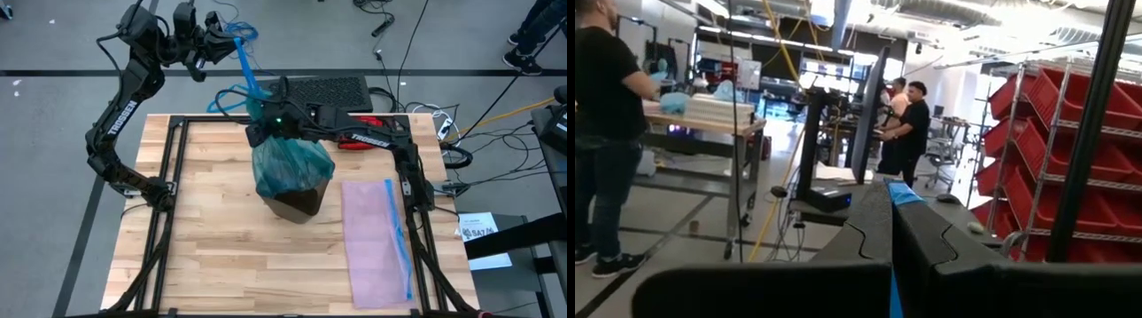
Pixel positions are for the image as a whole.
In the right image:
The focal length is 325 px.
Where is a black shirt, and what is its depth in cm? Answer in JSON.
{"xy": [600, 129], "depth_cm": 186.1}
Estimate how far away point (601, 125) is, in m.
1.853
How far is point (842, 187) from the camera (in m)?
1.212
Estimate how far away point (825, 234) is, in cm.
312.0
